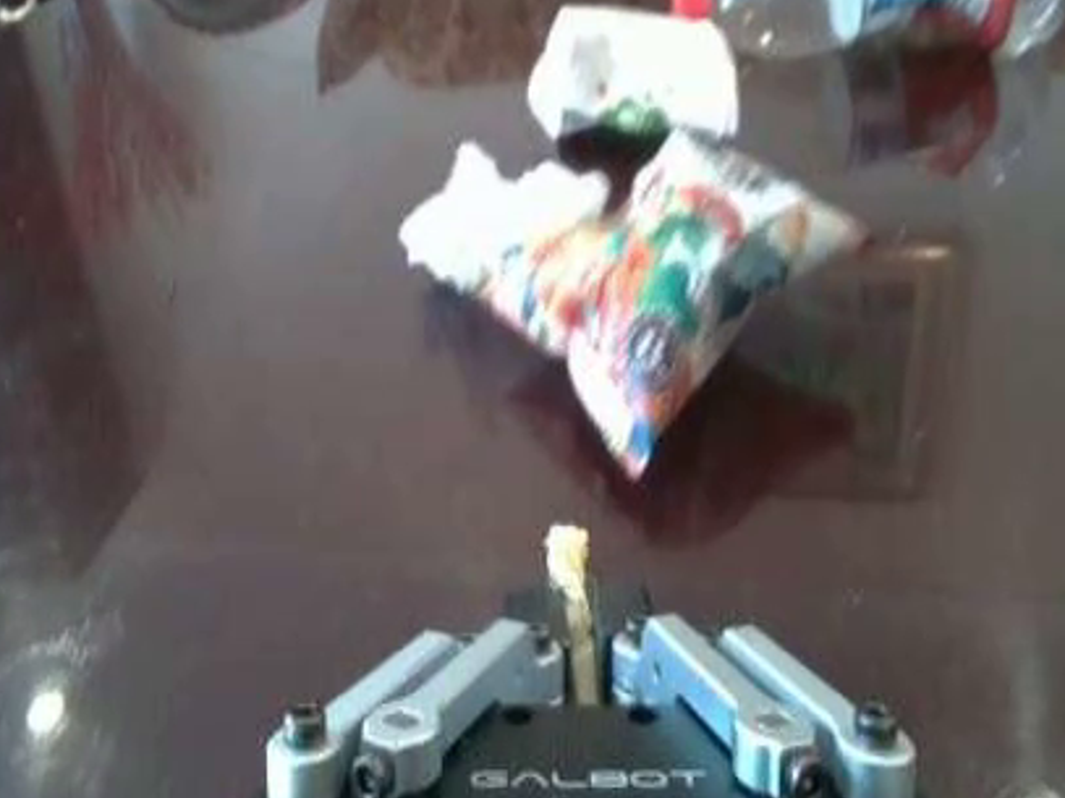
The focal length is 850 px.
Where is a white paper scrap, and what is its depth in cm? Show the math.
Pixel: (634, 77)
Endpoints: (532, 73), (736, 73)
Size in pixels = 736 - 532 = 204 px
Real size ≈ 10.7 cm
Depth = focal length · real size / size in pixels = 850 · 10.7 / 204 = 44.6 cm
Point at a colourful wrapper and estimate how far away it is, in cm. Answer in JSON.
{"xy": [679, 278], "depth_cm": 27.9}
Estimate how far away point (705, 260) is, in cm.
28.1
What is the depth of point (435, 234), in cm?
35.8
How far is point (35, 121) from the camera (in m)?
0.590
